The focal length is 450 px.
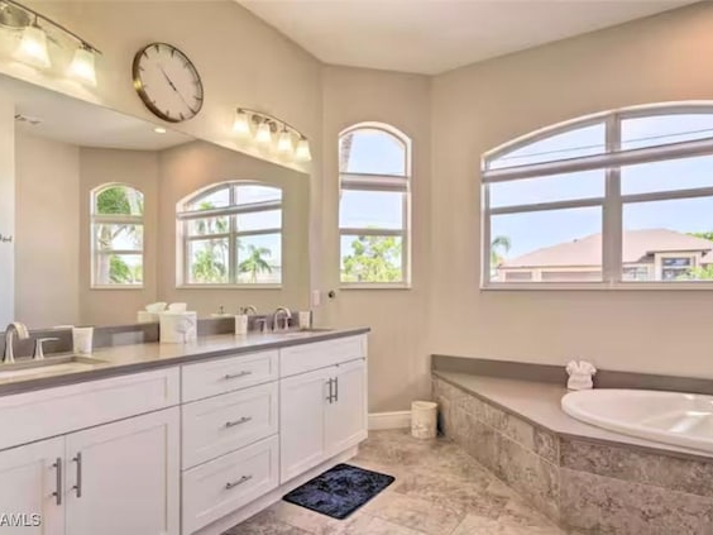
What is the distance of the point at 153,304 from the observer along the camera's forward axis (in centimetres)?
243

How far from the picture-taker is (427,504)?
2.49 metres

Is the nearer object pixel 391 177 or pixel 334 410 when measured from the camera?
pixel 334 410

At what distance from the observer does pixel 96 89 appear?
214 cm

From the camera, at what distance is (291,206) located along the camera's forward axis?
11.1 ft

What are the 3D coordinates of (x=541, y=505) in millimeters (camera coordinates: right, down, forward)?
(982, 1260, 2386)

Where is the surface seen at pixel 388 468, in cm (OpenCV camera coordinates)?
(21, 133, 298)

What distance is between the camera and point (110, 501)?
5.32ft

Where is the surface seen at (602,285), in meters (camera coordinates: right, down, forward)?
(1.78, 0.13, 3.25)

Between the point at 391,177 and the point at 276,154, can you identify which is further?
the point at 391,177

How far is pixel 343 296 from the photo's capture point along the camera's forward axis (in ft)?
12.2

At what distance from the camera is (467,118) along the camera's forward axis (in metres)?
3.82

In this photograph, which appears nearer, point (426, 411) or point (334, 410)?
point (334, 410)

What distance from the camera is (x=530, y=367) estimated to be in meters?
3.48

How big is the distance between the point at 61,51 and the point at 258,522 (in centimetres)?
240

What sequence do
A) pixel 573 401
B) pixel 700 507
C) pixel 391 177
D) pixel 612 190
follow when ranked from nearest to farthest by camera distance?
1. pixel 700 507
2. pixel 573 401
3. pixel 612 190
4. pixel 391 177

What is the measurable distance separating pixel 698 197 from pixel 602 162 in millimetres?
639

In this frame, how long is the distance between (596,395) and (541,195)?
158cm

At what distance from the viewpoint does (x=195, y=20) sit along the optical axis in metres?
2.66

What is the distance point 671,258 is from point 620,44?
1543 mm

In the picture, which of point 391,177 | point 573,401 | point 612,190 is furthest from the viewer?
point 391,177

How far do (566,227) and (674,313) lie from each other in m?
0.92

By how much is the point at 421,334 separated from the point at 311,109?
210cm
